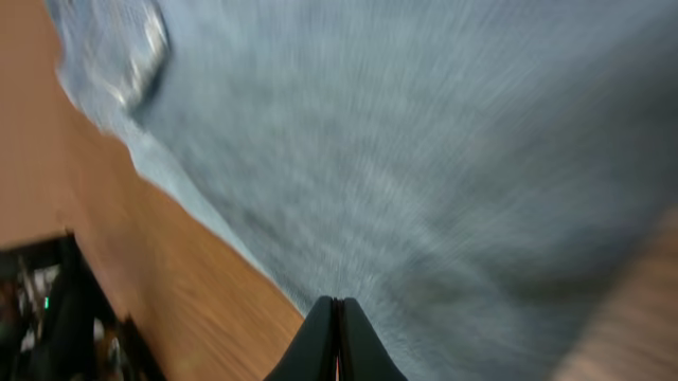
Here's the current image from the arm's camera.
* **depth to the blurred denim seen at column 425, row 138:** 15 cm
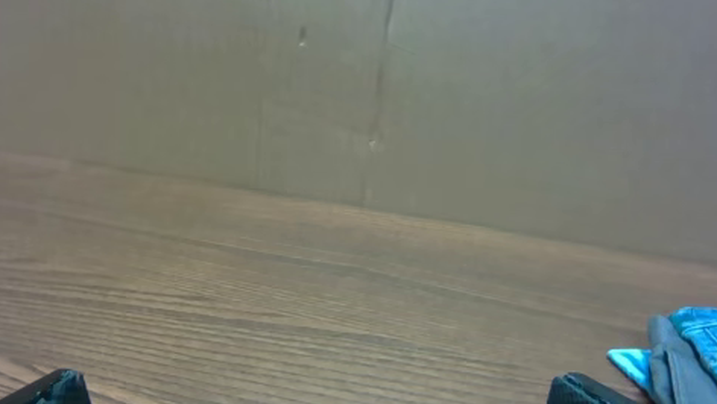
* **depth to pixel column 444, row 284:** 49 cm
